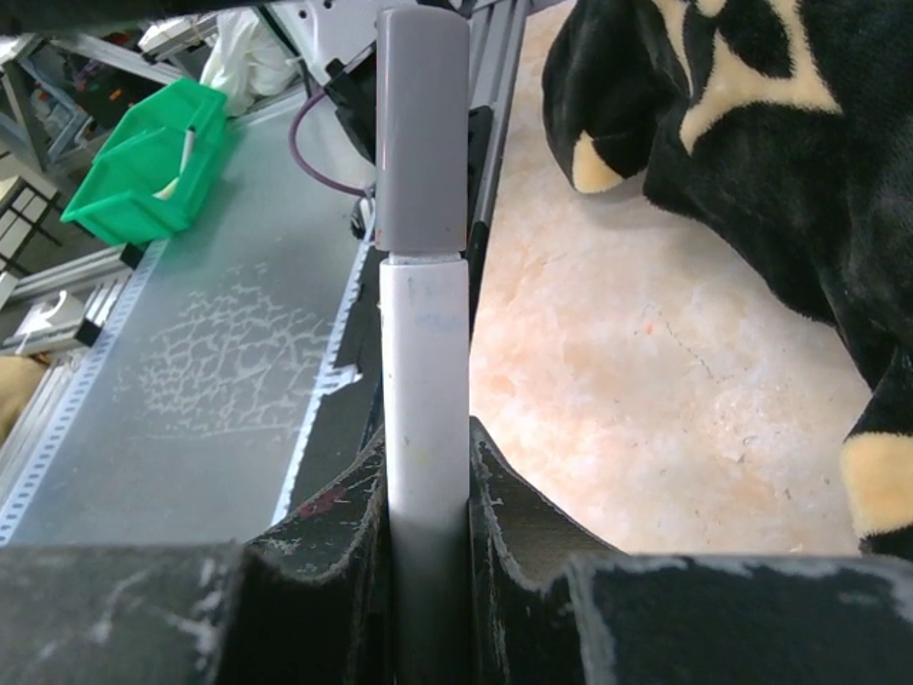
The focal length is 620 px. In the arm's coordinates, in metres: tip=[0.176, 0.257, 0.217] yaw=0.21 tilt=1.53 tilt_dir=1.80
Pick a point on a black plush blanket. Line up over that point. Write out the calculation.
Black plush blanket: at (832, 124)
Going straight down, the gripper lands at: (632, 626)
Error right in the image ≈ 0.135 m
Error up in the image ≈ 0.136 m
Image right, in the arm's axes = (cos(yaw), sin(yaw)) = (cos(0.21), sin(0.21)) = (0.978, 0.208)
Image up, in the arm's axes = (-sin(yaw), cos(yaw)) = (-0.208, 0.978)
Move = error right · image right + error up · image up = 0.135 · (0.978, 0.208) + 0.136 · (-0.208, 0.978) = (0.104, 0.161) m
Goal = tip + move = (0.176, 0.257) + (0.104, 0.161) = (0.280, 0.418) m
Length of the move = √(0.104² + 0.161²) = 0.192 m
Lined up to begin with (within 0.02 m)? 0.192 ≥ 0.02, so no
